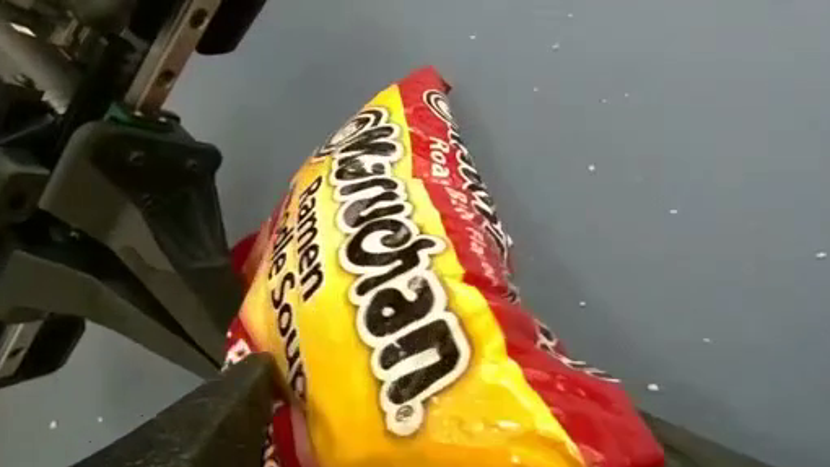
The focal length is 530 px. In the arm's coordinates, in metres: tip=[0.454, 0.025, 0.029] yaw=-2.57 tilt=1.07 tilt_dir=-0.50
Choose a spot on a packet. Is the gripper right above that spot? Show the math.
Packet: pixel (401, 375)
Spot straight below the gripper: (399, 379)
Offset right in the image ≈ 0.011 m
Offset up in the image ≈ -0.006 m
Image right, in the arm's axes = (cos(yaw), sin(yaw)) = (cos(-2.57), sin(-2.57)) = (-0.841, -0.541)
Image up, in the arm's axes = (-sin(yaw), cos(yaw)) = (0.541, -0.841)
Move = offset right × image right + offset up × image up = 0.011 × (-0.841, -0.541) + (-0.006) × (0.541, -0.841) = (-0.012, -0.001) m
Goal = tip + move = (0.454, 0.025) + (-0.012, -0.001) = (0.442, 0.024) m
Length of the move = √((-0.012)² + (-0.001)²) = 0.012 m
Lined up (within 0.02 m)? 0.012 < 0.02, so yes
